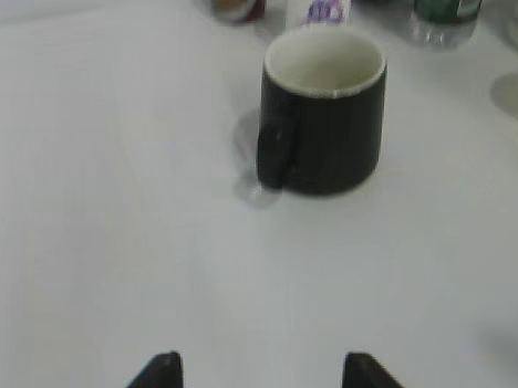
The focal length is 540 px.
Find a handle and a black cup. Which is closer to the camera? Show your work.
Handle: at (277, 132), depth ≈ 34.4 cm
Black cup: at (324, 71), depth ≈ 39.4 cm
Comparison: 34.4 < 39.4
Answer: handle
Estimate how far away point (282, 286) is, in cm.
34.5
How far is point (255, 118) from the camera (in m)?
0.460
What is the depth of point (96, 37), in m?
0.556
